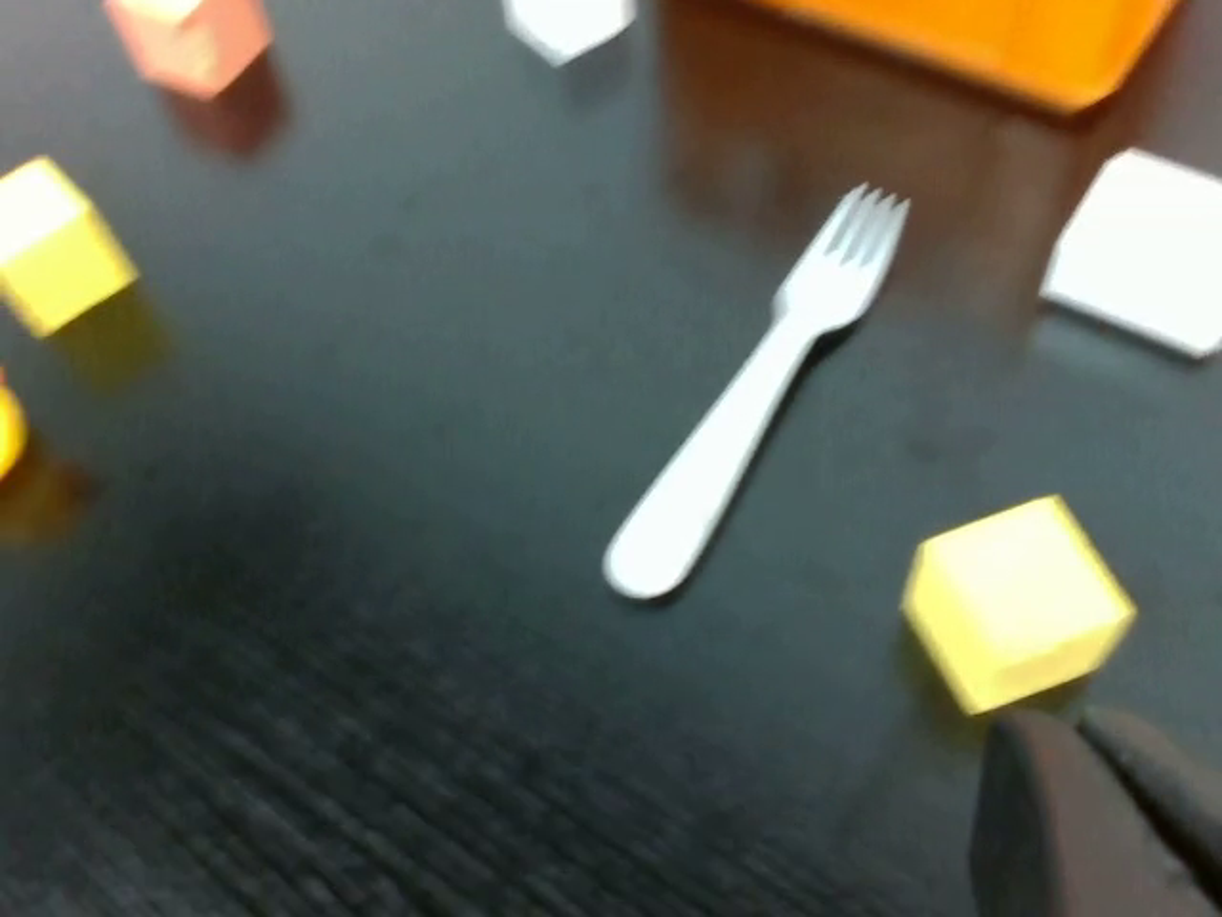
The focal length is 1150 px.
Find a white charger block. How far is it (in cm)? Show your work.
Position in the image: (1135, 266)
Edges: (1126, 329), (1184, 167)
Size in the image = sqrt((1184 - 1126)**2 + (329 - 167)**2) = 172 px
Actual size ~ 5.1 cm
Distance from the camera = focal length * actual size / size in the image = 1150 * 5.1 / 172 = 34.1 cm
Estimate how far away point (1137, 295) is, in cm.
34.9
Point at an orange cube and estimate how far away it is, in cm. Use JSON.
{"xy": [188, 46], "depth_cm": 44.2}
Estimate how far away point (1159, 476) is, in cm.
33.2
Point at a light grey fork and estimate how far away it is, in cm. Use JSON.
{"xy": [833, 281], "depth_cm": 37.6}
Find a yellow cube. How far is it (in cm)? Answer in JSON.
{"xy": [1016, 606], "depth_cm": 27.6}
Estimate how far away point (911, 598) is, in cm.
30.9
